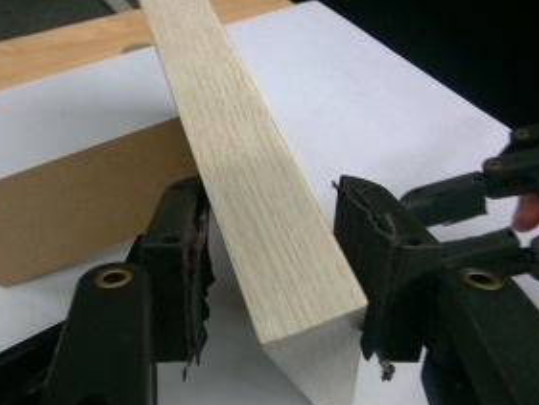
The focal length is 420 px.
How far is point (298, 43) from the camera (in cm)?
47.7
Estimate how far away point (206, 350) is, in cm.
24.5
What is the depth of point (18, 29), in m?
1.44
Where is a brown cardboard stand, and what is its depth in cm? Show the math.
Location: (23, 225)
Opposite edges: (50, 163), (83, 258)
Span in the image = sqrt((83 - 50)**2 + (258 - 163)**2) = 101 px
True span ~ 6.2 cm
Distance = focal length * true span / span in the image = 420 * 6.2 / 101 = 25.8 cm
